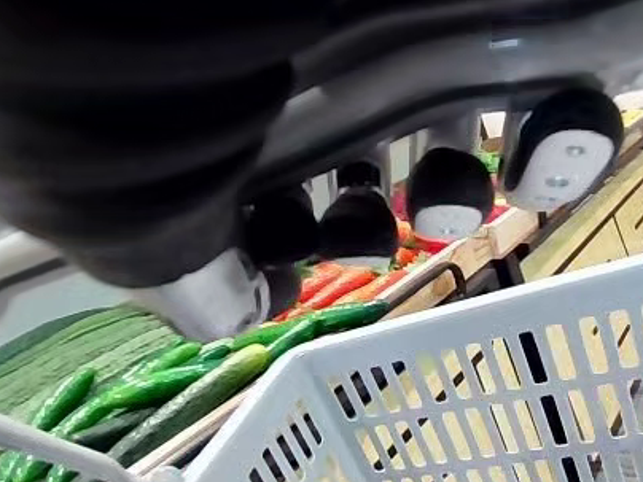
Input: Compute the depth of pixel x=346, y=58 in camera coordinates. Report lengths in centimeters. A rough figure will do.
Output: Depth: 7 centimeters.
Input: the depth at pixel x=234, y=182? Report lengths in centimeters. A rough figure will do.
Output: That's 7 centimeters.
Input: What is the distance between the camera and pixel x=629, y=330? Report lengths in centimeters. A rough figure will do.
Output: Somewhere near 25 centimeters.
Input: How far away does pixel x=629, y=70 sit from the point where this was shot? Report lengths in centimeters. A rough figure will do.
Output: Roughly 7 centimeters from the viewpoint.
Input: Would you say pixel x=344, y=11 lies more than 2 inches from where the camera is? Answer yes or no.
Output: yes
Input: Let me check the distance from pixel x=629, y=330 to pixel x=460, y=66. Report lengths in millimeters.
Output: Approximately 243 millimeters.
